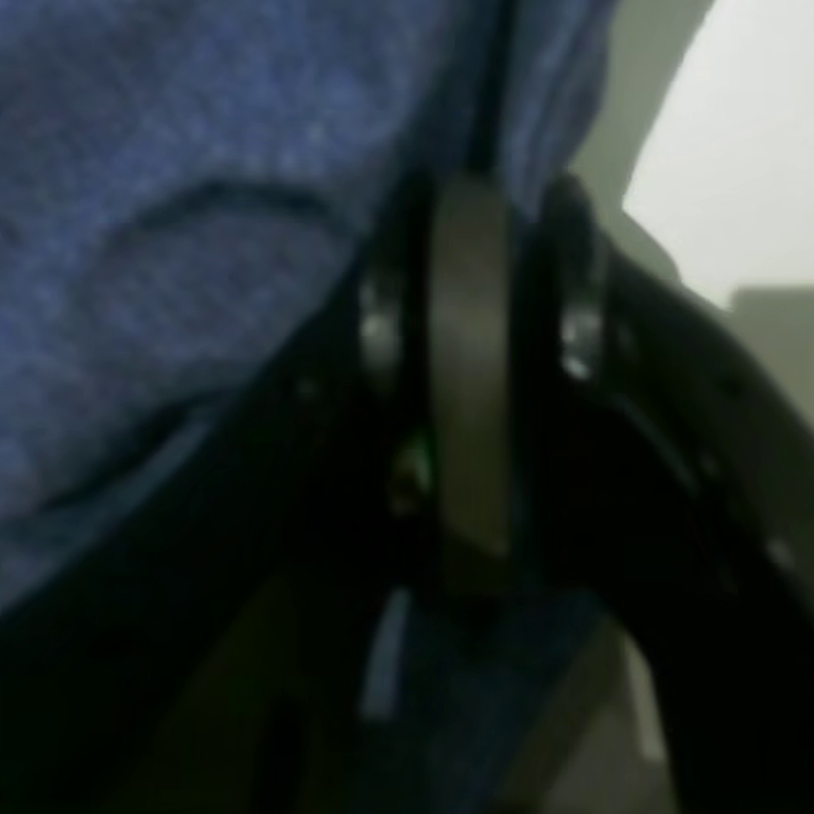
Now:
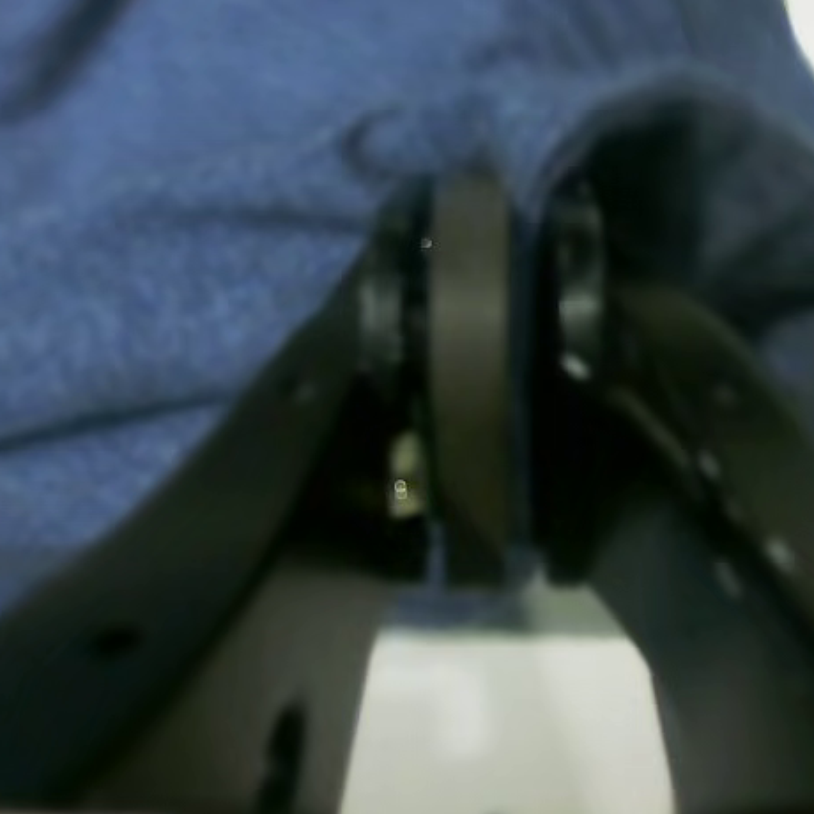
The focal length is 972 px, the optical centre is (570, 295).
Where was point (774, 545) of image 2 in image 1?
on the gripper
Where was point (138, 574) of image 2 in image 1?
on the gripper
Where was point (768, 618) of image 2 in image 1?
on the gripper
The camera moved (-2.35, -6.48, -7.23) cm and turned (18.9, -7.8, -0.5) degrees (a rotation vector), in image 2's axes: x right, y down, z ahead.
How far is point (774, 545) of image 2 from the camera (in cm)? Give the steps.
In image 1: it moves with the camera, so can't triangulate
Depth by eye ≈ 6.5 cm
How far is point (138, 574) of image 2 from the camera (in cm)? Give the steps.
In image 1: it moves with the camera, so can't triangulate
Depth by eye ≈ 6.3 cm
